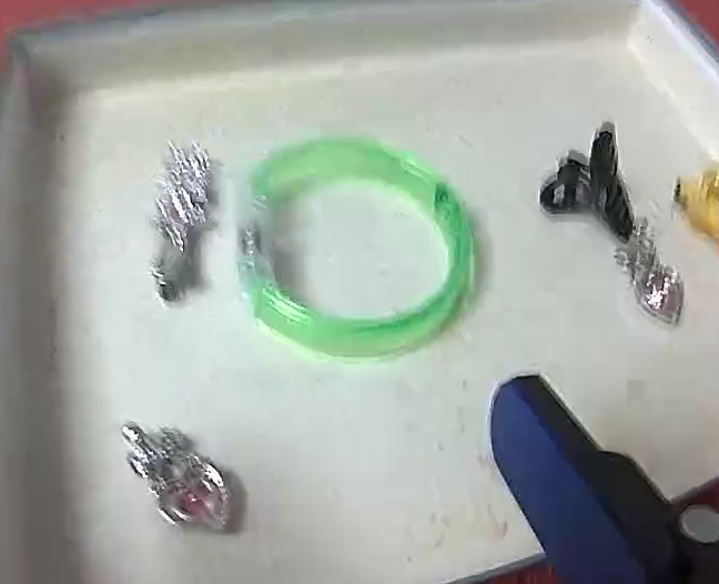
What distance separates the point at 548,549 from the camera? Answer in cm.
9.7 centimeters
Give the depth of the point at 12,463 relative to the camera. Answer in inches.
6.0 inches
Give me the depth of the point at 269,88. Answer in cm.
25.9 centimeters
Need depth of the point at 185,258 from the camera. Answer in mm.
208 millimeters
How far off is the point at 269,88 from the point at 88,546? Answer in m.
0.181 meters
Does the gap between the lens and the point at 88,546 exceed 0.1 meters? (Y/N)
Y
